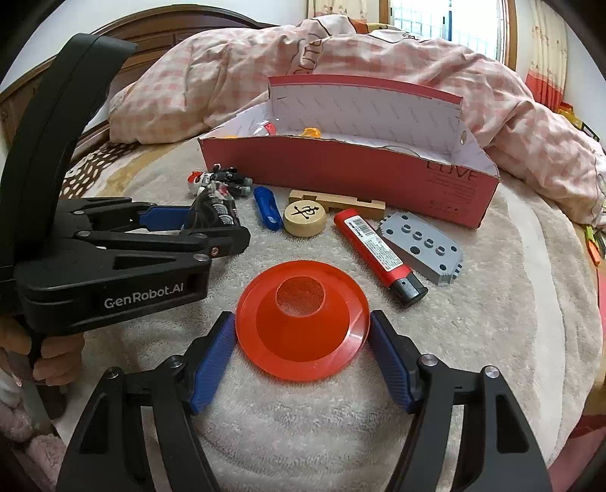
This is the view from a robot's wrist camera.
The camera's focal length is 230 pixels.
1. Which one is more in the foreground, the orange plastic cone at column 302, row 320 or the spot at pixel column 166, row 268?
The spot at pixel column 166, row 268, I think.
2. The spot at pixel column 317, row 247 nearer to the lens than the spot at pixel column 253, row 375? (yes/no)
no
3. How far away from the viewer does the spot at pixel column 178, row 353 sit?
Looks like 10.6 centimetres.
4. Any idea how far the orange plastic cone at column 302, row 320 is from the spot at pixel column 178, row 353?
Best guess: 7.4 centimetres.
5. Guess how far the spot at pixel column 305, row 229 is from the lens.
The depth is 15.7 centimetres.
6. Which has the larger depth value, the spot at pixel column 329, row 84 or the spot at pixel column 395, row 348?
The spot at pixel column 329, row 84 is the more distant one.
